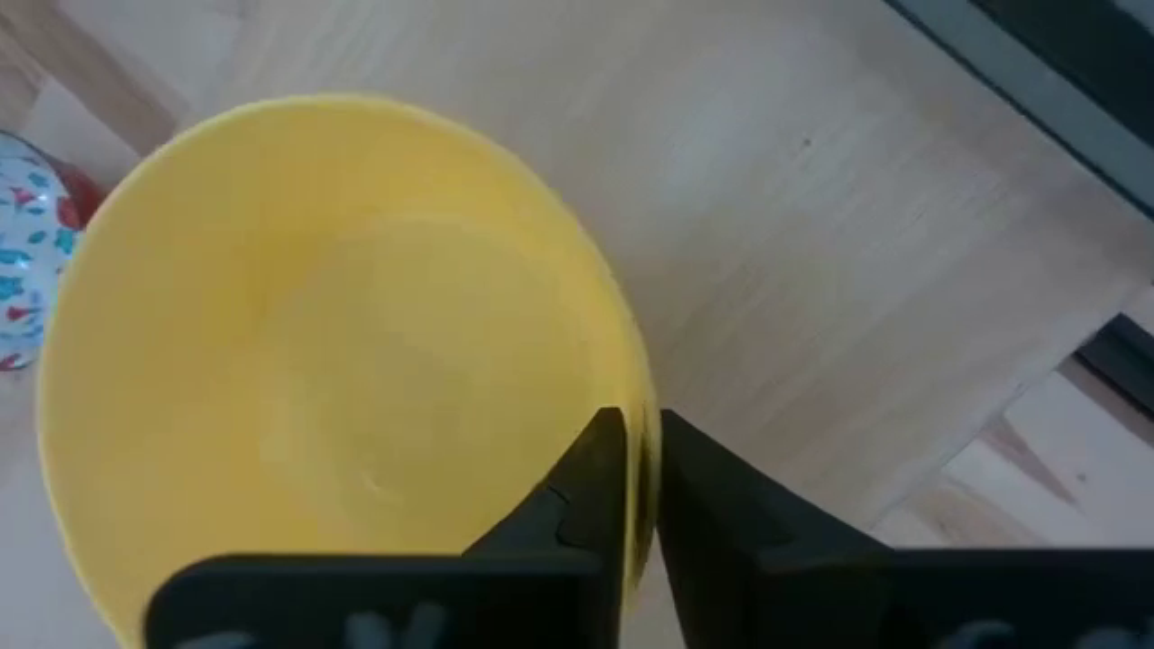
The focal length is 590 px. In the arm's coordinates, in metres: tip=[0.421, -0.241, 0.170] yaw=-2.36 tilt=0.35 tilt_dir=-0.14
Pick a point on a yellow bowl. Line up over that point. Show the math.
Yellow bowl: at (343, 350)
Spot straight below the gripper: (652, 394)
Error right in the image: about -0.076 m
Error up in the image: about 0.008 m
Image right, in the arm's axes = (cos(yaw), sin(yaw)) = (cos(-2.36), sin(-2.36)) = (-0.710, -0.704)
Image up, in the arm's axes = (-sin(yaw), cos(yaw)) = (0.704, -0.710)
Move = error right * image right + error up * image up = -0.076 * (-0.710, -0.704) + 0.008 * (0.704, -0.710) = (0.060, 0.048) m
Target = tip + move = (0.421, -0.241) + (0.060, 0.048) = (0.481, -0.193) m
Length of the move = sqrt(0.060^2 + 0.048^2) = 0.077 m
Lined up already (within 0.02 m)? 0.077 >= 0.02, so no
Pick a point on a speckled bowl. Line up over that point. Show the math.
Speckled bowl: at (49, 199)
Spot straight below the gripper: (652, 394)
Error right in the image: about -0.343 m
Error up in the image: about 0.069 m
Image right, in the arm's axes = (cos(yaw), sin(yaw)) = (cos(-2.36), sin(-2.36)) = (-0.710, -0.704)
Image up, in the arm's axes = (-sin(yaw), cos(yaw)) = (0.704, -0.710)
Move = error right * image right + error up * image up = -0.343 * (-0.710, -0.704) + 0.069 * (0.704, -0.710) = (0.292, 0.192) m
Target = tip + move = (0.421, -0.241) + (0.292, 0.192) = (0.713, -0.049) m
Length of the move = sqrt(0.292^2 + 0.192^2) = 0.349 m
Lined up already (within 0.02 m)? 0.349 >= 0.02, so no
